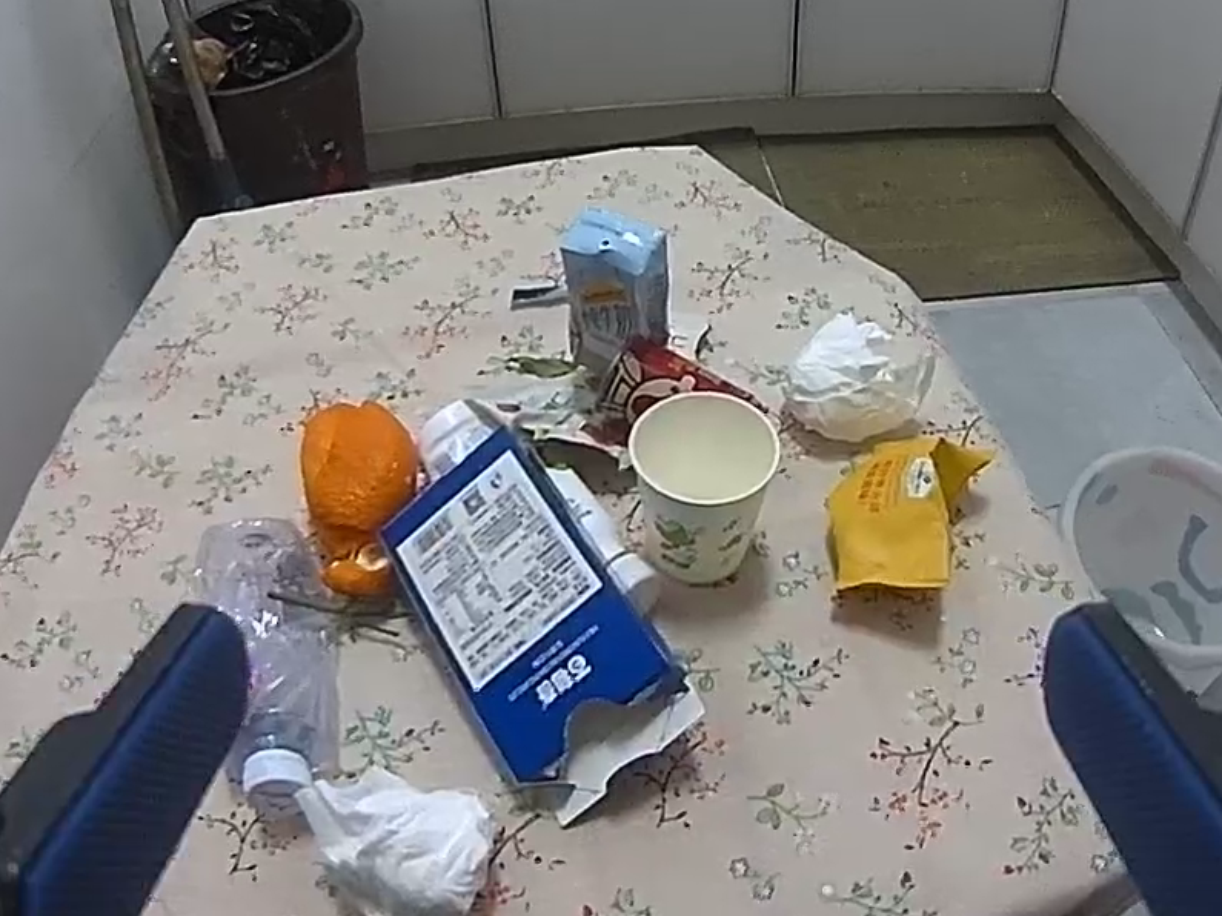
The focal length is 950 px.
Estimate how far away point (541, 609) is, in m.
0.411
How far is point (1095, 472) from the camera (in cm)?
61.7
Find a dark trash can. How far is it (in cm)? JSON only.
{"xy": [285, 106], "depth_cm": 93.2}
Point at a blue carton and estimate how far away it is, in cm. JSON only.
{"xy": [498, 572], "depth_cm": 42.9}
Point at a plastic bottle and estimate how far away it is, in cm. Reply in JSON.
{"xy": [455, 426], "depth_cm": 51.2}
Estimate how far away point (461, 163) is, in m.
1.269
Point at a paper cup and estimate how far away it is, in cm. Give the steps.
Pixel: (703, 454)
Edge pixels: (698, 391), (719, 581)
Size in the image = √((719 − 698)² + (581 − 391)²) = 191 px
Physical size ≈ 9.6 cm
Distance = focal length × physical size ÷ size in the image = 950 × 9.6 ÷ 191 = 47.7 cm
